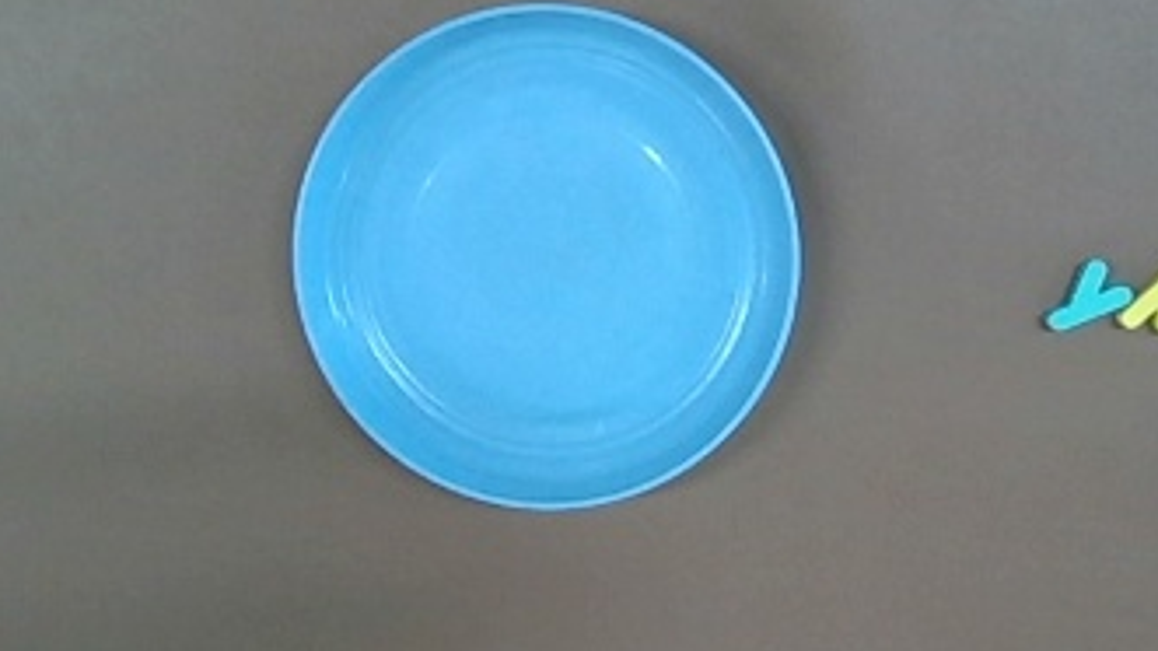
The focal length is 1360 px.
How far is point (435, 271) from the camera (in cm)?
54.4
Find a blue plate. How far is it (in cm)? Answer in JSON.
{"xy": [547, 225], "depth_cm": 54.3}
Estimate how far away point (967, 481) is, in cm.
56.6
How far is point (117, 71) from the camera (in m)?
0.54
